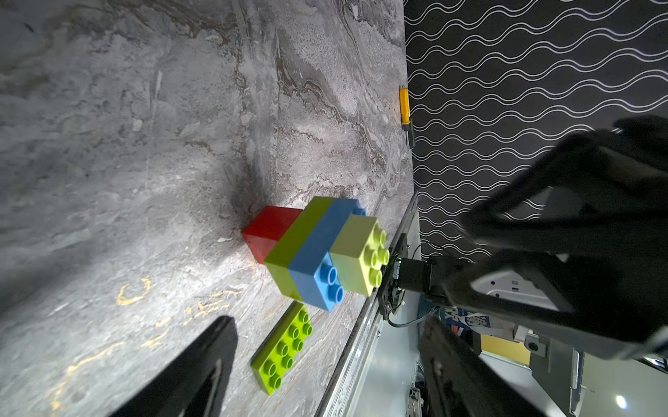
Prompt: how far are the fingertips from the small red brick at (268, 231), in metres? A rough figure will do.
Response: 0.09 metres

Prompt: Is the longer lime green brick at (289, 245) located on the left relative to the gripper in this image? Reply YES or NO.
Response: YES

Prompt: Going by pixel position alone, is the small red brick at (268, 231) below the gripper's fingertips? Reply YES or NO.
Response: NO

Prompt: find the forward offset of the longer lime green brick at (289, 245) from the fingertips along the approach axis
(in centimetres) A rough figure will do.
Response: 5 centimetres

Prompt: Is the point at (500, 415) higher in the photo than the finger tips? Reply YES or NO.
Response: NO

